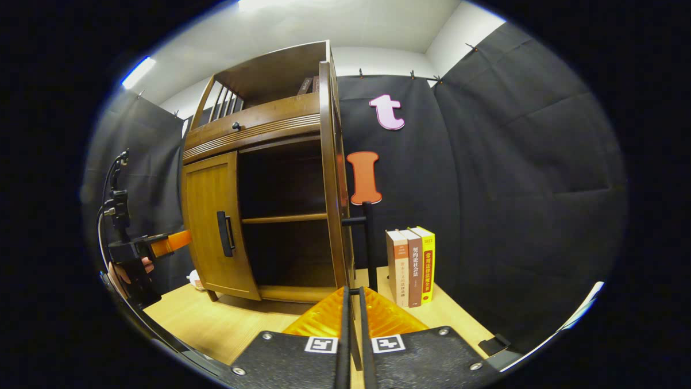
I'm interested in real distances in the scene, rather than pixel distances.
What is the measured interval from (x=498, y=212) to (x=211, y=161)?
1.268m

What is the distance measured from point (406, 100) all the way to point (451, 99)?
0.324m

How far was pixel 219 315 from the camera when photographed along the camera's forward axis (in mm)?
423

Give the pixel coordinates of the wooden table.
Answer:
[212, 323]

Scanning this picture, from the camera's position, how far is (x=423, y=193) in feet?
3.303

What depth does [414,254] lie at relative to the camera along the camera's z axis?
0.490 meters

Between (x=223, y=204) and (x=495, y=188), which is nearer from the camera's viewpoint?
(x=223, y=204)

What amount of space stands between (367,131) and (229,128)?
77.3 centimetres

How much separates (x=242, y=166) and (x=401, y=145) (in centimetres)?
86.8

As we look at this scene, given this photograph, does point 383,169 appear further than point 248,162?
Yes

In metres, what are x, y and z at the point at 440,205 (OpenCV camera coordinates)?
(0.565, 0.070, 0.995)

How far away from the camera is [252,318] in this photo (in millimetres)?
458

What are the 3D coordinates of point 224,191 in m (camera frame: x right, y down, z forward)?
(-0.373, -0.014, 0.481)

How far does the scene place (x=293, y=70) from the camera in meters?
0.734

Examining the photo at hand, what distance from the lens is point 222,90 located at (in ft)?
2.259

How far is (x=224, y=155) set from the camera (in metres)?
0.484

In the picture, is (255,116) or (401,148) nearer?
(255,116)

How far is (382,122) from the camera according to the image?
1.039 metres
